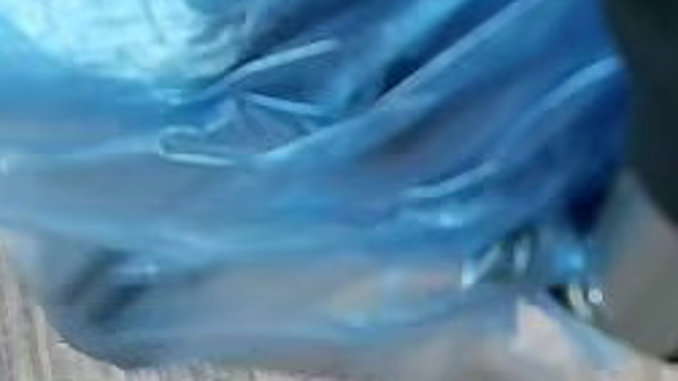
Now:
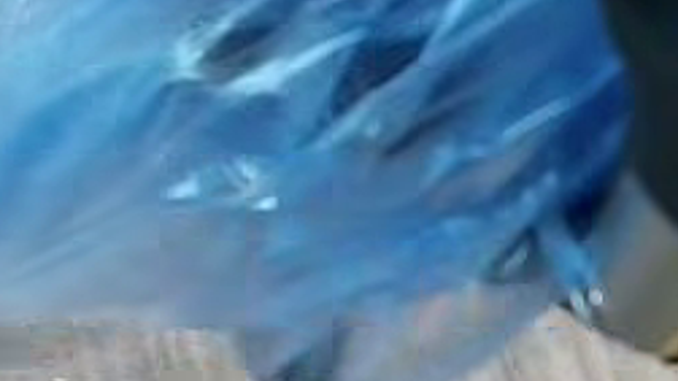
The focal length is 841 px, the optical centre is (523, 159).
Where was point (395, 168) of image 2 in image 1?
moved
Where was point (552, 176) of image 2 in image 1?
moved
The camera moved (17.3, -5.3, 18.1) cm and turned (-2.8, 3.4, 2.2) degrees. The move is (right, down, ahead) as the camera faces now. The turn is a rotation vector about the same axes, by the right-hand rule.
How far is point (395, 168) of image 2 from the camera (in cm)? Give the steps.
Match in image 1: it moved, so can't triangulate
Estimated depth ≈ 11.6 cm
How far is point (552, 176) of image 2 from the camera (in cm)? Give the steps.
Match in image 1: it moved, so can't triangulate
Estimated depth ≈ 12.0 cm
